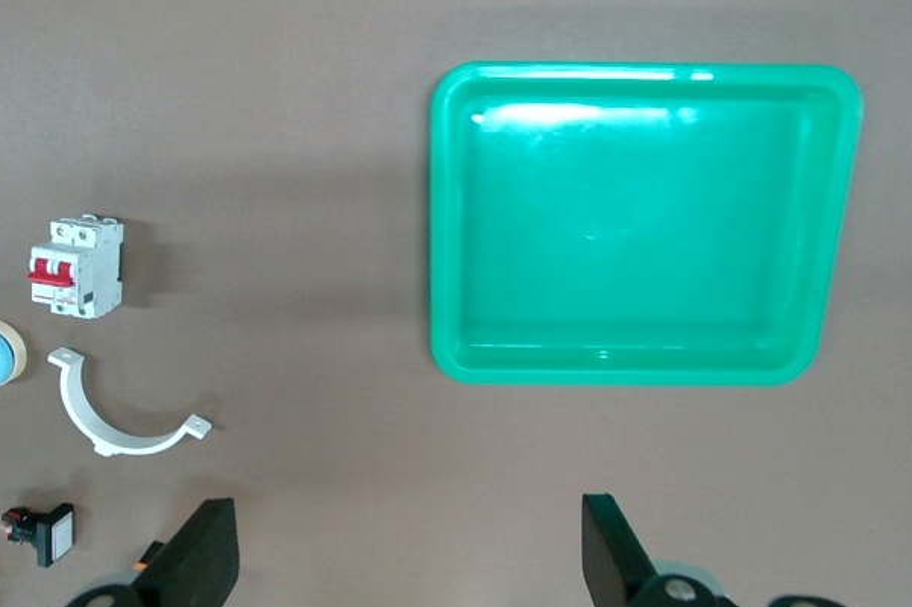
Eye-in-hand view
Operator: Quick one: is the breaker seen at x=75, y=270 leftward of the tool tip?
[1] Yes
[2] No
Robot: 1
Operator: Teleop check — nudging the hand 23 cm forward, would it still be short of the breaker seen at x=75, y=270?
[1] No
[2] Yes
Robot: 2
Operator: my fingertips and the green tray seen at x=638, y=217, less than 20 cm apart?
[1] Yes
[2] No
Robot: 2
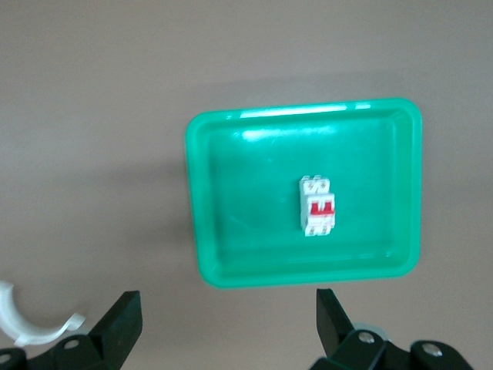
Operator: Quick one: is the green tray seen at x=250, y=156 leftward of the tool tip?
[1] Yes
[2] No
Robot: 2
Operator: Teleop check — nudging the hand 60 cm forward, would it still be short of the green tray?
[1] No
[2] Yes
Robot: 1
